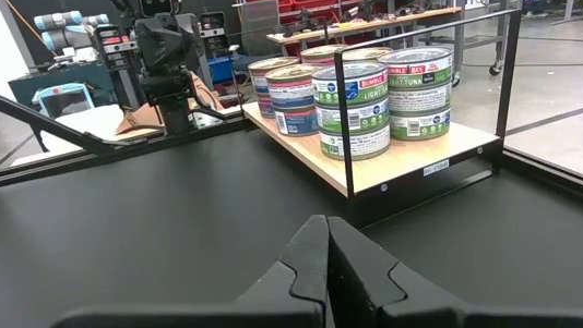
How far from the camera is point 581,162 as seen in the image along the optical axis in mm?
1951

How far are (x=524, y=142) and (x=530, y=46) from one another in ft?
9.26

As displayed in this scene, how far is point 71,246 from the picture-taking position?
413 millimetres

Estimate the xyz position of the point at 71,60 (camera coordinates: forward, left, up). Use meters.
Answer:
(2.668, 1.663, 0.783)

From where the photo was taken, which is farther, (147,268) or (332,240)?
(147,268)

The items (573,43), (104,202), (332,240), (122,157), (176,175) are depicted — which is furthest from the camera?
(573,43)

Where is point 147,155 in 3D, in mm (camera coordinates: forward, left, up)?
(659, 268, 16)

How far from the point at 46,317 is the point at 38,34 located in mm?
3643

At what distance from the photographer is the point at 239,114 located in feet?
2.48

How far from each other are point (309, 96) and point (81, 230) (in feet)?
1.11

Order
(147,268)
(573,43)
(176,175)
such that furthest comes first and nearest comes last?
(573,43) → (176,175) → (147,268)

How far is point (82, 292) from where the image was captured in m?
0.34

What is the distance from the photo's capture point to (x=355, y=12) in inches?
134.98

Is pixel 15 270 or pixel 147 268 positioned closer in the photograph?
pixel 147 268

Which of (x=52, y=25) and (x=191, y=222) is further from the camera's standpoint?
(x=52, y=25)

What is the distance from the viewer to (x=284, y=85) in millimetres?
471

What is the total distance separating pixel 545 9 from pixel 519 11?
6.07 meters

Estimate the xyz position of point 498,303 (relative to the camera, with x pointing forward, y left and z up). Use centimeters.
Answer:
(25.4, -15.2, -10.3)

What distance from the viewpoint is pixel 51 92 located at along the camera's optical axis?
7.987ft

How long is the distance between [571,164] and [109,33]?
2.35 meters

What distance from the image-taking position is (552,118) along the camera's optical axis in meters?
2.47

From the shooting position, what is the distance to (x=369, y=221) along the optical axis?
1.208 feet

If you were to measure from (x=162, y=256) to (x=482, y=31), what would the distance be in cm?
431.9
